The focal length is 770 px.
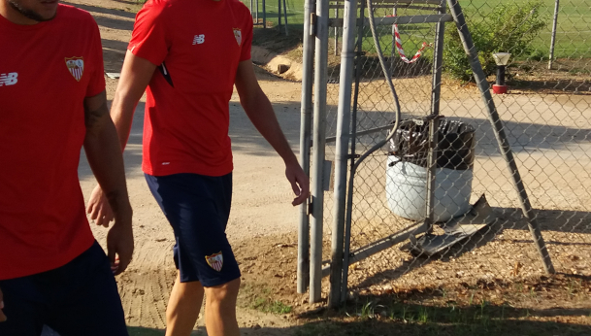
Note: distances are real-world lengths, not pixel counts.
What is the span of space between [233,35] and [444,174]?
98.6 inches

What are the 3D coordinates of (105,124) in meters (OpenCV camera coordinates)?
(-0.65, -0.15, 2.62)

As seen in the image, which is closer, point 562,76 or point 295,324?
point 295,324

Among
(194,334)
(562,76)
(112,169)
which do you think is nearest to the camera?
(112,169)

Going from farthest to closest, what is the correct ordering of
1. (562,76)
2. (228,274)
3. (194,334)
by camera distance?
1. (562,76)
2. (194,334)
3. (228,274)

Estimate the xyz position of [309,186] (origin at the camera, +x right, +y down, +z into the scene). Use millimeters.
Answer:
(67, 91, 3762)

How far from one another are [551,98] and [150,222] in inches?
272

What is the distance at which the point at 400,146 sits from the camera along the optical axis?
5.37m

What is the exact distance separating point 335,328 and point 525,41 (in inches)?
344

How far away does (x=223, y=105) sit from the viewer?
3.25 m

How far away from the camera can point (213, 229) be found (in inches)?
123

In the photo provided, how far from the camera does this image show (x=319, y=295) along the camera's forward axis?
4.29m

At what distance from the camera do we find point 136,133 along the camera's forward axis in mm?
8508

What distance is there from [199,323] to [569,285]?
216 cm

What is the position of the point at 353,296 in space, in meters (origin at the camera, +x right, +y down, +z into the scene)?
(0.32, 0.71, 4.31)

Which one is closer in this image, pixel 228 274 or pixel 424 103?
pixel 228 274

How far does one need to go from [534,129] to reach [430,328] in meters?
5.44

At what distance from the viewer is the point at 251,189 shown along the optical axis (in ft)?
21.2

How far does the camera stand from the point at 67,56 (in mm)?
2334

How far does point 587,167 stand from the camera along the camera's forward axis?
23.8 feet

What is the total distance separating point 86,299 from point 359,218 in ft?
12.2

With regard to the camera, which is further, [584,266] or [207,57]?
[584,266]

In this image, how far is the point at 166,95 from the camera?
3.15m
